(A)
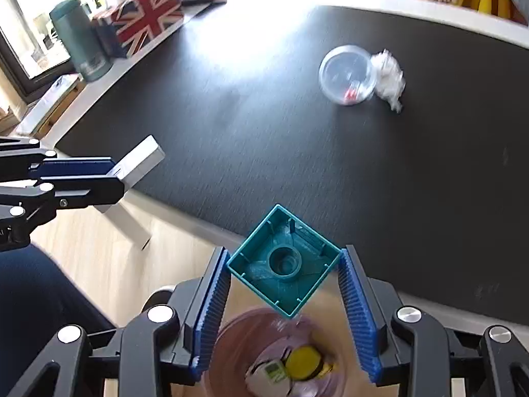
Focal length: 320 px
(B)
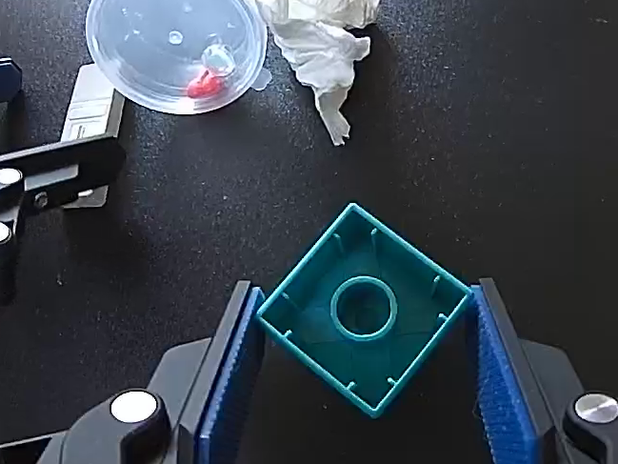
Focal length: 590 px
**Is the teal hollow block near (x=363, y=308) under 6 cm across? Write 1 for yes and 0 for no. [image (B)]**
1

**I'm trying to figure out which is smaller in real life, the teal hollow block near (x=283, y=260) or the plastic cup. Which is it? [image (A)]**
The teal hollow block

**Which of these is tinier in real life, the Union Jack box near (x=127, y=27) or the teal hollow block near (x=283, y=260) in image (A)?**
The teal hollow block

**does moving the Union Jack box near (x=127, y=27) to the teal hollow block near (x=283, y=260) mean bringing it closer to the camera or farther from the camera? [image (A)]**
Closer

